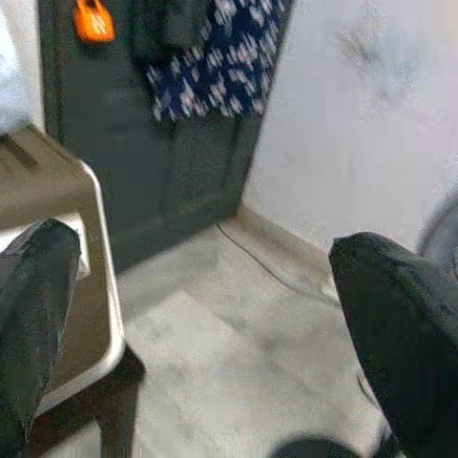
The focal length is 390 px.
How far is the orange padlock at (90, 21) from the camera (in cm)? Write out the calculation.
True size ≈ 7.4 cm
Edges: (74, 21), (113, 21)
Size in the image = 113 − 74 = 39 px
Depth = focal length × true size / size in the image = 390 × 7.4 / 39 = 74.0 cm
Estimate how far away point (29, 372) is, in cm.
7.1
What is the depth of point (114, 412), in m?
0.478
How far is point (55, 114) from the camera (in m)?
0.807
